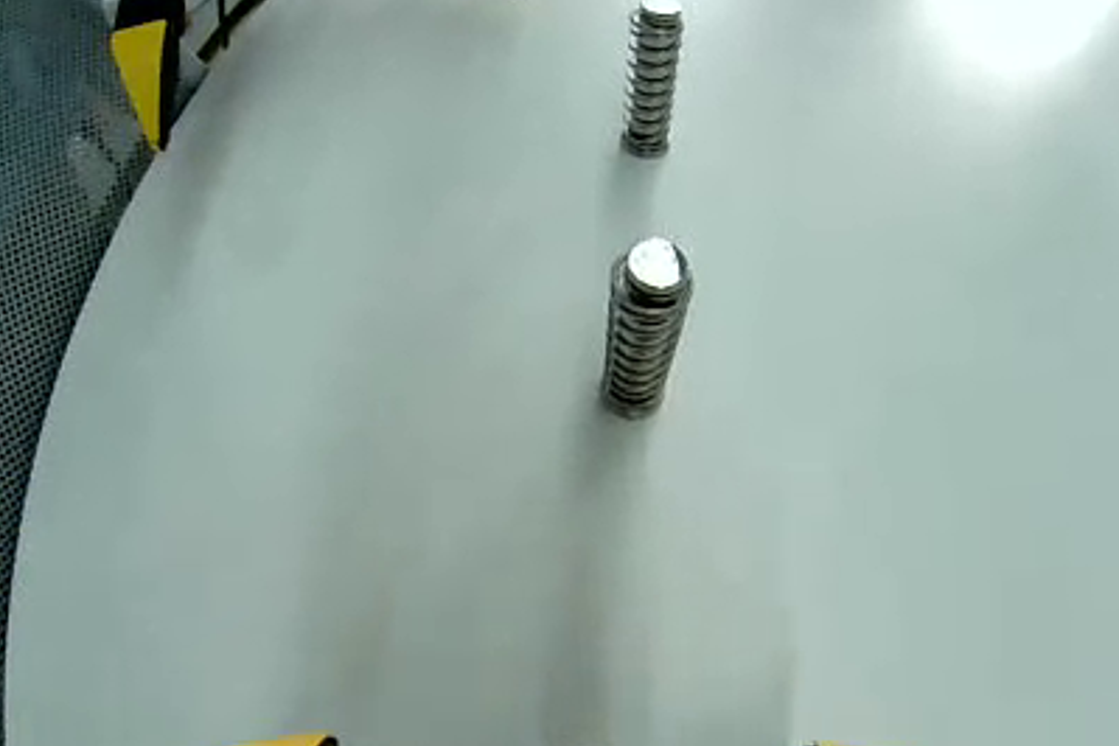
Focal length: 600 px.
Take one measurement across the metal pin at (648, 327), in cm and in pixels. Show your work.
Physical size: about 1.5 cm
Opposite edges: (610, 324), (680, 331)
Size in the image = sqrt((680 - 610)^2 + (331 - 324)^2) = 70 px
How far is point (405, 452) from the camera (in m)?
0.160
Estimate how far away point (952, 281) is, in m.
0.172
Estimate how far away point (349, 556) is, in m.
0.152
